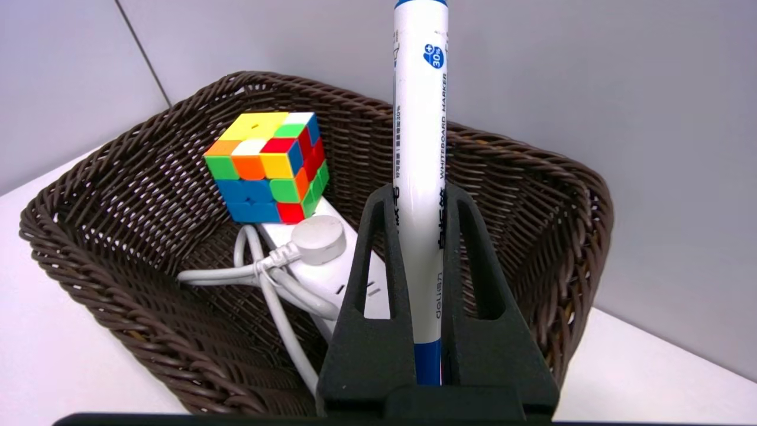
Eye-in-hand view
Operator: Which one is closer to the lens, the marker or the puzzle cube, in this image?
Robot: the marker
Operator: The power strip — depth, in cm?
Robot: 21.9 centimeters
Operator: Teleop here, how wide is the puzzle cube so I can set the jaws, in cm?
Robot: 7.9 centimeters
Operator: Taking depth into account, what's the distance between the marker seen at 429,132 and the dark basket seen at 127,223, in cm?
Robot: 24.6 centimeters
